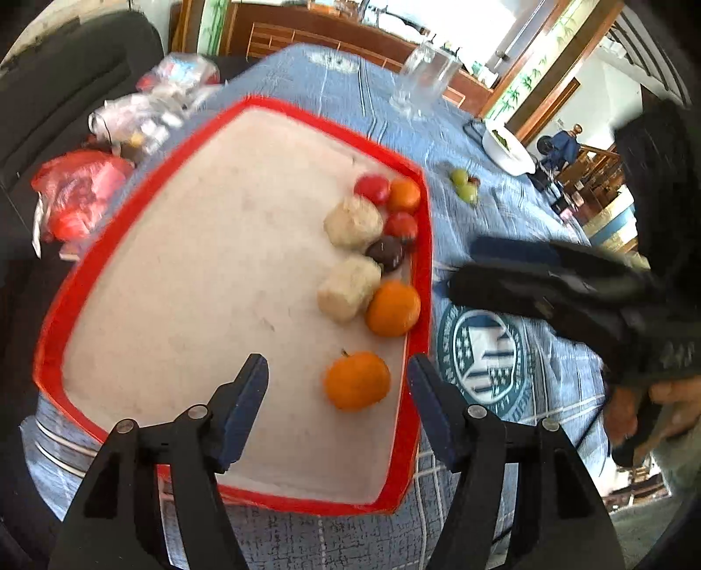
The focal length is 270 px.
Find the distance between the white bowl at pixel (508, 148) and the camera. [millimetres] Around 431mm.
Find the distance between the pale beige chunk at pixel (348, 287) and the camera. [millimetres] Around 159mm.
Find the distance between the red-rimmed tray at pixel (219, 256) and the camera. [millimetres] Around 161mm.
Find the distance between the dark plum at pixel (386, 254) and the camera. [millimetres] Around 190mm.
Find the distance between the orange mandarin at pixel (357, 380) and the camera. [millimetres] Around 127mm.
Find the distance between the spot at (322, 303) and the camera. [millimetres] Around 165mm.
